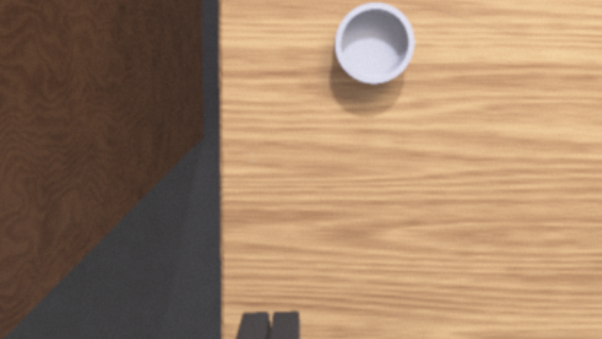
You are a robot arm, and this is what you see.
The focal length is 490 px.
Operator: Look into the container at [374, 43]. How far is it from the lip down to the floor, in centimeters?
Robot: 1.2
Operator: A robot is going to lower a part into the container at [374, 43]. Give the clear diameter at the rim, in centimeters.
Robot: 3.3
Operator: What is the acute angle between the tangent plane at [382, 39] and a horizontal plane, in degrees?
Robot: 0
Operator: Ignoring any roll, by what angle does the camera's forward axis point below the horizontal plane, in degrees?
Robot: 75
